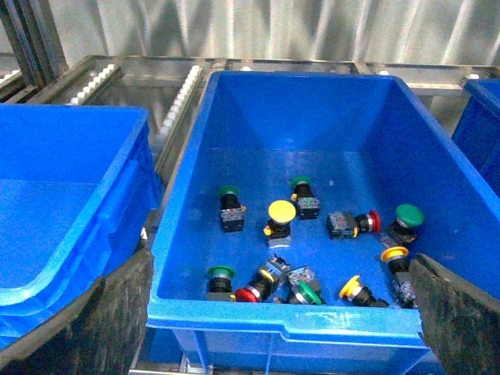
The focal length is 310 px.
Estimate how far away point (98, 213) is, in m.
0.335
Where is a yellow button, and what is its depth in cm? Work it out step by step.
Pixel: (281, 211)
Opposite edges: (268, 211), (295, 211)
Span in the image = 295 - 268 = 27 px
True span: about 4.2 cm
Distance from the camera = focal length * true span / span in the image = 310 * 4.2 / 27 = 48.2 cm
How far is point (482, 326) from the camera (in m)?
0.073
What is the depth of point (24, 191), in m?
0.583
